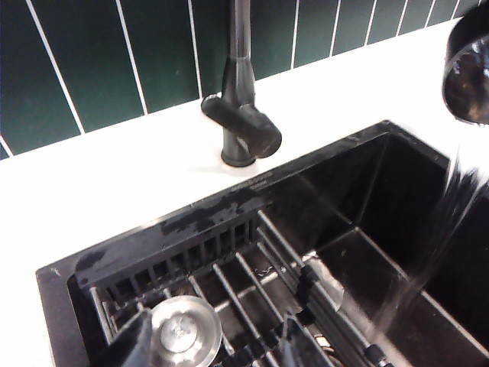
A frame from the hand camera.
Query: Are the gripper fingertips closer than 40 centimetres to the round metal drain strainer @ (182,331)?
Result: Yes
